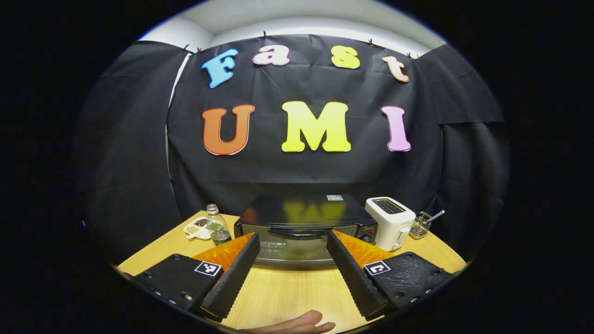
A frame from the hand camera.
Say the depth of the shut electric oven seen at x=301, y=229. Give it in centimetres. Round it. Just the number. 28
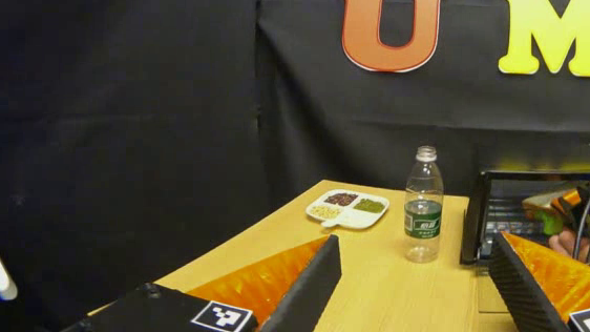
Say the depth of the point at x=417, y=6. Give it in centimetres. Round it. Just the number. 76
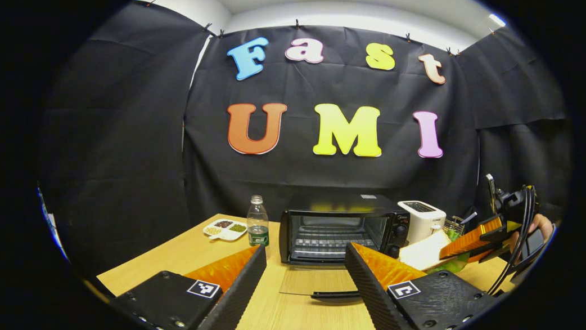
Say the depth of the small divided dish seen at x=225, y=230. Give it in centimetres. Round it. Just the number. 61
